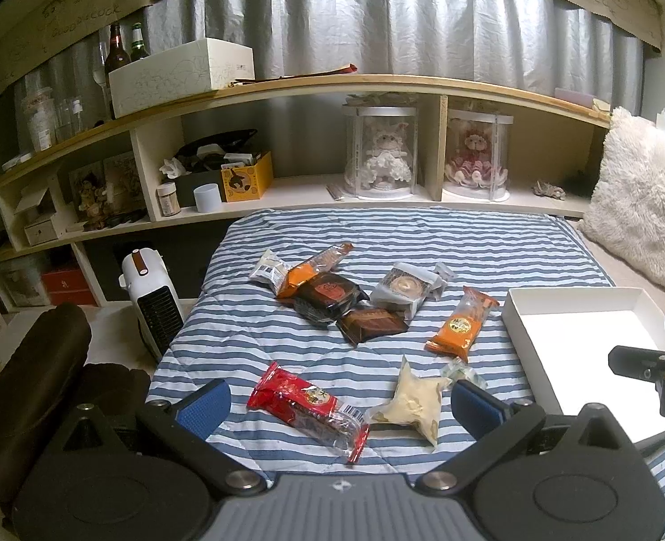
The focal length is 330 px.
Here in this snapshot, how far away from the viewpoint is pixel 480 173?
73.6 cm

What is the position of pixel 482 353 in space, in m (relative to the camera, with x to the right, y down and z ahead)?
(0.202, 0.107, 0.407)

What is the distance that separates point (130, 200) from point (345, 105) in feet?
2.144

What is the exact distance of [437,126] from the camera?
2.151 ft

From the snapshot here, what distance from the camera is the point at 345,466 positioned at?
0.282m

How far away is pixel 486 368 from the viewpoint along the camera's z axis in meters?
0.384

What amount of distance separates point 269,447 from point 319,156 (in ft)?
2.825

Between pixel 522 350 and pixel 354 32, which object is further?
pixel 354 32

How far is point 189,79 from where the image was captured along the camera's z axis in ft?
1.842

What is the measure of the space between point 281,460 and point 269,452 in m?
0.015

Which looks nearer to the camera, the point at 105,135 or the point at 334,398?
the point at 334,398

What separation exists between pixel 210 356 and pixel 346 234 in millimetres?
352

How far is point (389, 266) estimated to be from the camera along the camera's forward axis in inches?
21.90

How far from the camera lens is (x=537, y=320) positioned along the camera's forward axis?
45.0cm

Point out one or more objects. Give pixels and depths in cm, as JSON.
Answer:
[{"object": "red pack", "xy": [306, 403], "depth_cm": 31.3}, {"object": "striped bed", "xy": [431, 242], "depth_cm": 61.1}, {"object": "cream pouch", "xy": [413, 401], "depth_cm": 30.6}]

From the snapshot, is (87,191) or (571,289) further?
(87,191)

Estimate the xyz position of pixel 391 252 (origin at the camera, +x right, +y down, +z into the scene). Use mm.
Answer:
(103, -33, 588)

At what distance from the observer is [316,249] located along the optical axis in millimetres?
593
